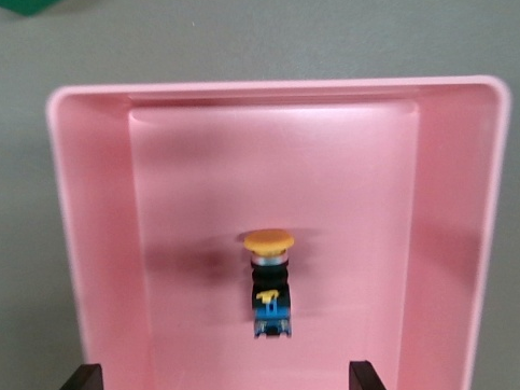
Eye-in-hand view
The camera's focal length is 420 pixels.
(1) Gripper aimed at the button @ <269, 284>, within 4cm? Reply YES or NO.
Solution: YES.
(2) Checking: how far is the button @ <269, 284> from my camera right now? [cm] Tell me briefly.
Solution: Roughly 31.8cm from the viewpoint.
